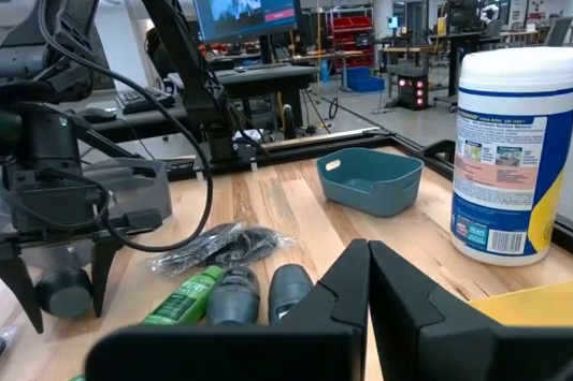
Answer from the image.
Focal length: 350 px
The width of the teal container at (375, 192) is 15.8 centimeters.
